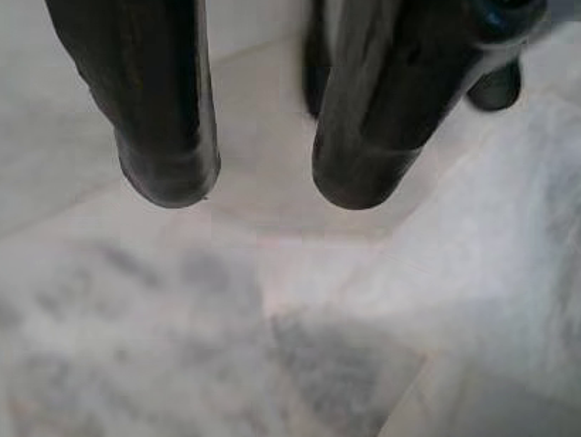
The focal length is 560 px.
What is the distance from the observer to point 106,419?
0.63 m

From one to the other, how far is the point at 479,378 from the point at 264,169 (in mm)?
351

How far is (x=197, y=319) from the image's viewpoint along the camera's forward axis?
627 mm

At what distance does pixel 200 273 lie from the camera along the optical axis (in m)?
0.62

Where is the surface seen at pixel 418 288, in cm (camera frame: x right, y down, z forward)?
(14.6, 8.1, 64.6)

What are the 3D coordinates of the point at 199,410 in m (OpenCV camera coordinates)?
(-0.106, 0.222, 0.635)

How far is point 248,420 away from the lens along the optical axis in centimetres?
64.1

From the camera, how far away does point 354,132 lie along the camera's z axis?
3.20 inches

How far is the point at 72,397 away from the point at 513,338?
1.691 feet

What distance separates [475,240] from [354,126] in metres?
0.60

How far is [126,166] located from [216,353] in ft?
1.88

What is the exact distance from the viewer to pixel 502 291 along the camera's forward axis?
25.86 inches

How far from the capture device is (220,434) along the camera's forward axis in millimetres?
640

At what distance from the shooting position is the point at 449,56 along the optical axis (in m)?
0.06

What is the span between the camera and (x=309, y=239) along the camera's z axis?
2.066 ft

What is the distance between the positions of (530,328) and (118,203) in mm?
496

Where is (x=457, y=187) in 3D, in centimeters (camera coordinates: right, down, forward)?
(18.7, -3.4, 64.0)

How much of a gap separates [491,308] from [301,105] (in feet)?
1.05
